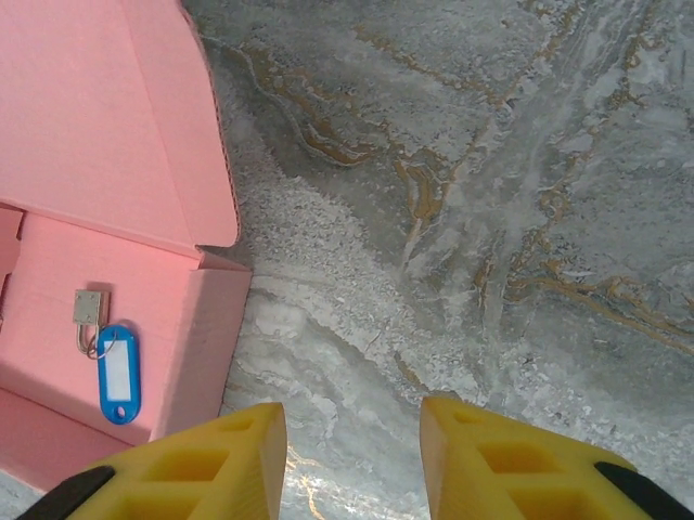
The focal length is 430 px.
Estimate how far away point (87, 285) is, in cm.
22.2
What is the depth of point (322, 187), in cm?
19.0
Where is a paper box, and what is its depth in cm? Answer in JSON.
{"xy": [114, 172], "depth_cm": 15.0}
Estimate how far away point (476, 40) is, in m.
0.17
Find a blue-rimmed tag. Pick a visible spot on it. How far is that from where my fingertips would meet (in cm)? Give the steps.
Where the fingertips would meet: pixel (353, 420), depth ~ 9.3 cm
Blue-rimmed tag: pixel (119, 367), depth ~ 20.9 cm
Forward = object depth - fingertip depth = 20.9 - 9.3 = 11.6 cm
Right of the fingertips ~ -11.5 cm
Down from the fingertips ~ 1.8 cm
Straight-line distance = sqrt(forward**2 + right**2 + down**2) = sqrt(11.6**2 + (-11.5)**2 + 1.8**2) = 16.4 cm
